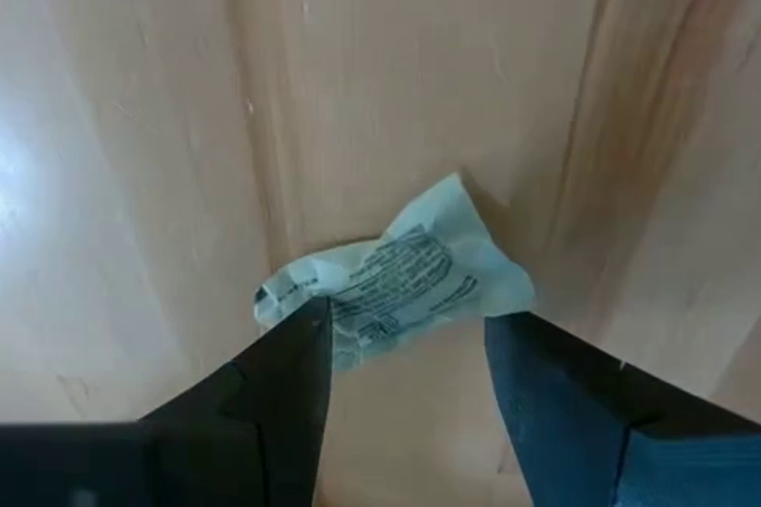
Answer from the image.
1. Distance, please: fingertips to the single crumpled packet @ (392,278). [m]
Approximately 0.014 m.
